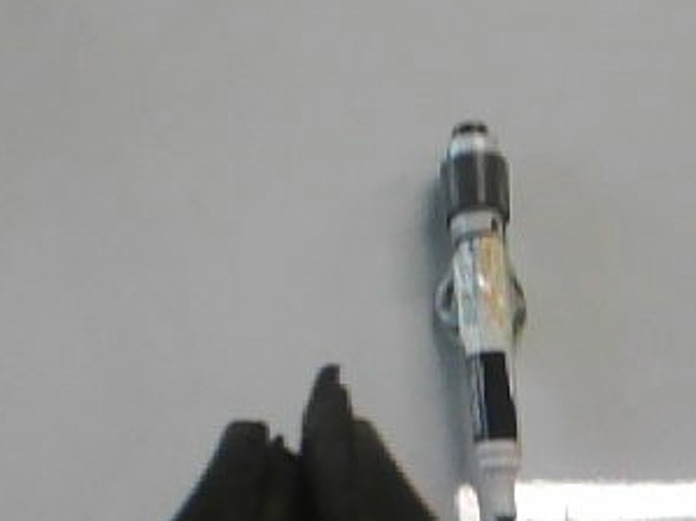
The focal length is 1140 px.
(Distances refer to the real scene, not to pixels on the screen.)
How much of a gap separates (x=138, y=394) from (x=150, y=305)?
0.103 feet

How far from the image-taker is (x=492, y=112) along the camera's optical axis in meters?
0.419

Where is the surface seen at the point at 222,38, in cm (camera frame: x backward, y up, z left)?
(-43.0, 8.4, 4.8)

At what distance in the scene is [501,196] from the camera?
38.4 centimetres

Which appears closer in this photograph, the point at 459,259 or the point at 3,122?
the point at 459,259

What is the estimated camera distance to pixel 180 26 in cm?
43.3

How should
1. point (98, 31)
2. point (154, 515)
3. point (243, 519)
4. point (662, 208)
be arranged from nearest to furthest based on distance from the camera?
point (243, 519), point (154, 515), point (662, 208), point (98, 31)

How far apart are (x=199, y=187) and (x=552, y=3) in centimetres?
14.9

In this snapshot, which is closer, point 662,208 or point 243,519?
point 243,519

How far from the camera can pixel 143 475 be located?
383 mm

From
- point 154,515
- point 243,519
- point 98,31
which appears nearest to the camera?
point 243,519

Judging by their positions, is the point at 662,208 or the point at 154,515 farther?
the point at 662,208

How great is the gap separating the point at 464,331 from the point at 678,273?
0.269ft

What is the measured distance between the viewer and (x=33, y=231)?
1.344 ft

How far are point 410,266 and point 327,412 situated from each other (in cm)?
28.4

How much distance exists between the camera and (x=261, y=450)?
0.112 meters

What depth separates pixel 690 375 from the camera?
0.387m

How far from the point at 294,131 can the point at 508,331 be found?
0.111 metres

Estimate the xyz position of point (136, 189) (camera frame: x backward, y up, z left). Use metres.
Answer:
(-0.413, 0.026, 0.077)

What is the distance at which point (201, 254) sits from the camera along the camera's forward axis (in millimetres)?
405

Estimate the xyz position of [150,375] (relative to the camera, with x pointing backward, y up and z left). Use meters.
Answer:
(-0.393, -0.040, 0.068)

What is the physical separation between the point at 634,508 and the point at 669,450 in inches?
0.89

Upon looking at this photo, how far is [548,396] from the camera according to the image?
387 mm
